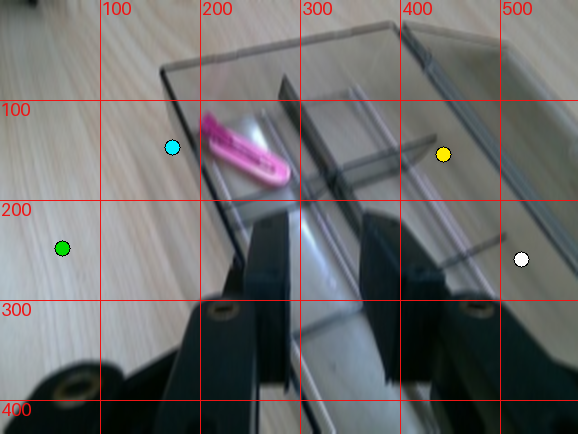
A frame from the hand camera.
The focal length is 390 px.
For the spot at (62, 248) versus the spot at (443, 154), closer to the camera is the spot at (62, 248).
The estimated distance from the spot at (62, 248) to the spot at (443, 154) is 19.7 centimetres.
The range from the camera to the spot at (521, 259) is 19.4 centimetres.
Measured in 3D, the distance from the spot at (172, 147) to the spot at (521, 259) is 18.6 centimetres.
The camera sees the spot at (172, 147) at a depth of 20.4 centimetres.
